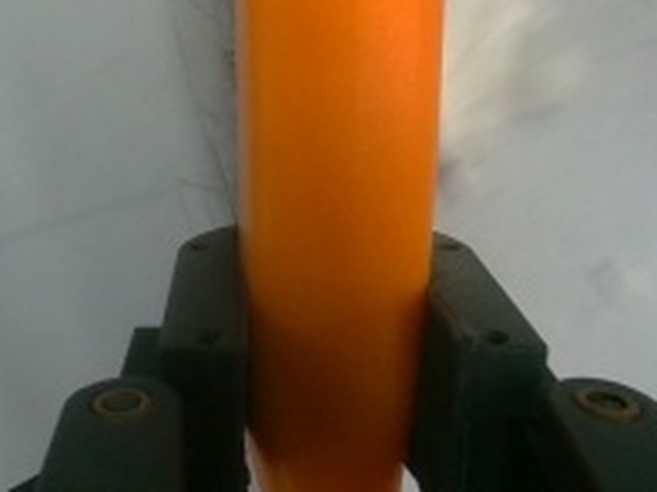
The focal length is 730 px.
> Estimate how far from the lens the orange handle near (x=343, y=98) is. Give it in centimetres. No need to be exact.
The orange handle near (x=343, y=98) sits about 8 cm away.
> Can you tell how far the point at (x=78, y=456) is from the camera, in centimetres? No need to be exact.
6 cm or so.
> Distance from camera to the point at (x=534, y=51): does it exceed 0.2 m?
No
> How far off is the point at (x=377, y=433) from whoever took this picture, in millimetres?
It's 90 mm away.
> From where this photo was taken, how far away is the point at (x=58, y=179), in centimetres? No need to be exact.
I'd estimate 15 cm.
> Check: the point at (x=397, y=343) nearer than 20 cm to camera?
Yes
